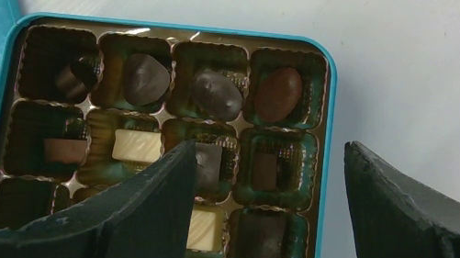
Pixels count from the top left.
**Would shoving the teal box at (62, 102) rightward bring it closer to the middle of the picture?**
yes

**Would the NumPy slice img[:, img.shape[1] // 2:] include the part of the teal box at (62, 102)?**
no

